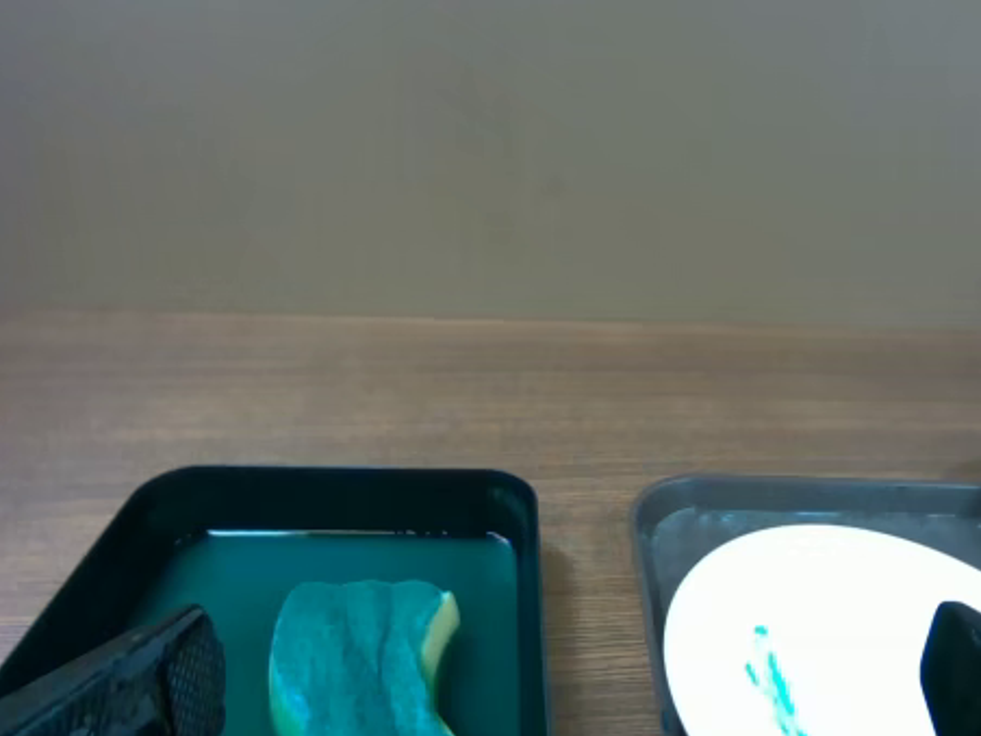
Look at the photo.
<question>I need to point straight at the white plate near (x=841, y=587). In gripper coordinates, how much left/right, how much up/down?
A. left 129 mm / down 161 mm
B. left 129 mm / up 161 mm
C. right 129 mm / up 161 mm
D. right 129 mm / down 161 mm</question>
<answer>D</answer>
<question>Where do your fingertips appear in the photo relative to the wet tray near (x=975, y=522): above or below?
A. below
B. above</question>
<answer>A</answer>
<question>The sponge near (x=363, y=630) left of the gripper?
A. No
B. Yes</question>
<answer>B</answer>
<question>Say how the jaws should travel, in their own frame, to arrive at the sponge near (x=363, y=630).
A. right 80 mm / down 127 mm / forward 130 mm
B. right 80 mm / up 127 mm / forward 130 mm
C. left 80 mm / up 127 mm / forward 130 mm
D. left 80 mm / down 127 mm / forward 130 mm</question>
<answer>D</answer>
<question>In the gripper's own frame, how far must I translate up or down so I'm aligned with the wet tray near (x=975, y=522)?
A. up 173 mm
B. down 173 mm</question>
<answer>B</answer>
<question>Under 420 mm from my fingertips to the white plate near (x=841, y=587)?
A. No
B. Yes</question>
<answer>B</answer>
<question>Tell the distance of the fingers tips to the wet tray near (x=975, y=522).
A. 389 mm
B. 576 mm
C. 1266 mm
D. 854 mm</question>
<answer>A</answer>
